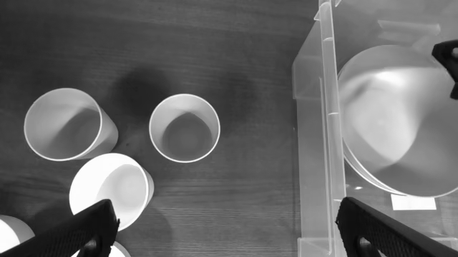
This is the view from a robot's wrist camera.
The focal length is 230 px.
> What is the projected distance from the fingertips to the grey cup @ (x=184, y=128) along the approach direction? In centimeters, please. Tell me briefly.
22.9 cm or so.
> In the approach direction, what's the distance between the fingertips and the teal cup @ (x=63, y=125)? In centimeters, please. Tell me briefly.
Roughly 19.3 cm ahead of the tips.
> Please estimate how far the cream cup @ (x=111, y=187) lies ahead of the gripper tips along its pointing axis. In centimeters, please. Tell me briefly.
The cream cup @ (x=111, y=187): 16.3 cm.
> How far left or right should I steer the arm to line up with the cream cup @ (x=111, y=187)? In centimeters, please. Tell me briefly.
Best guess: 15.2 cm left.
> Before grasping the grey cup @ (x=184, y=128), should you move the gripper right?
nope
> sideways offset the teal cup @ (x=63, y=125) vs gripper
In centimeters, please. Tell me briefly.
It's 21.0 cm left.
